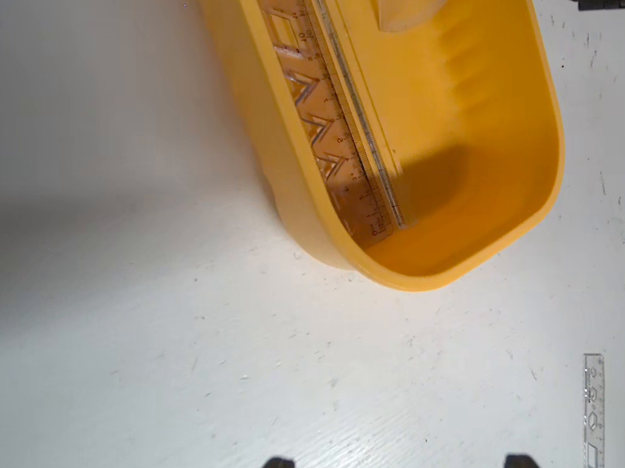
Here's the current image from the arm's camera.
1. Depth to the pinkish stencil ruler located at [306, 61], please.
roughly 8.6 in
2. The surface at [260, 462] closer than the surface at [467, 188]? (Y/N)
Y
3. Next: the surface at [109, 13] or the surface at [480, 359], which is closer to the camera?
the surface at [109, 13]
